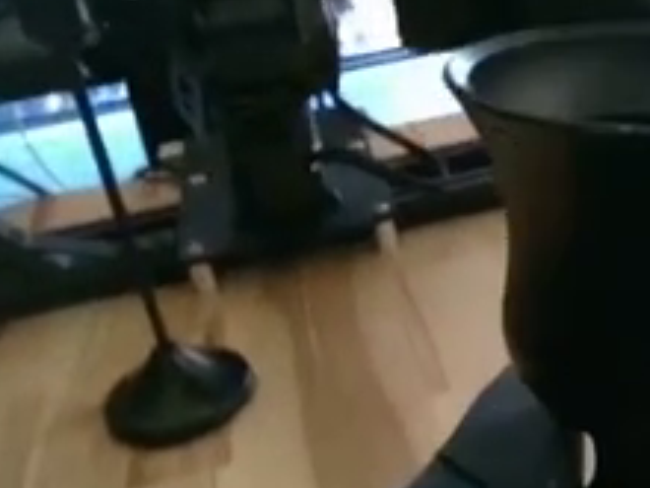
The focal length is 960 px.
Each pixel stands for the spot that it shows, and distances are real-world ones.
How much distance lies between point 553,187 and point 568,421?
0.021 m

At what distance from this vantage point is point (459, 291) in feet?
1.679

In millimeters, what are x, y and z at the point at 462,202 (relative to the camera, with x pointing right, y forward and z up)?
(86, 592, 26)

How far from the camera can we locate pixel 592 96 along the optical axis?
0.096m

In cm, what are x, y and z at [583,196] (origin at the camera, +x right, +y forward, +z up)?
(2.1, 7.6, 0.4)

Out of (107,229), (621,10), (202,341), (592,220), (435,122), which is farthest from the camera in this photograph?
(435,122)

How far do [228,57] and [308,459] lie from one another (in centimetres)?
22.4

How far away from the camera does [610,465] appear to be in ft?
0.279

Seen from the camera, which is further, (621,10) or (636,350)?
(621,10)

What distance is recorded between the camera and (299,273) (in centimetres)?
56.6

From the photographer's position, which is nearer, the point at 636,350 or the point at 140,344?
the point at 636,350

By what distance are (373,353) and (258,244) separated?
0.124 meters

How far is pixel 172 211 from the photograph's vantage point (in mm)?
634

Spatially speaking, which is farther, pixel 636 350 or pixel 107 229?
pixel 107 229

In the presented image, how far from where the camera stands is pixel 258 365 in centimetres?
48.9

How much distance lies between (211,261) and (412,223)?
12.0cm

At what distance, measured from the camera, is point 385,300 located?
20.42 inches

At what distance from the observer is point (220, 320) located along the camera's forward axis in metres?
0.536

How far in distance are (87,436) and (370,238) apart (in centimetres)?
19.7

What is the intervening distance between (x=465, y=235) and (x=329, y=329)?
112 millimetres

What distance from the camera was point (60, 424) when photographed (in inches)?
18.90

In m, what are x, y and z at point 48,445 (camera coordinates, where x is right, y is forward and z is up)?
(-0.119, 0.468, -0.089)

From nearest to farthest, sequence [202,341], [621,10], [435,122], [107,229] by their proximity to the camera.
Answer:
[621,10] < [202,341] < [107,229] < [435,122]
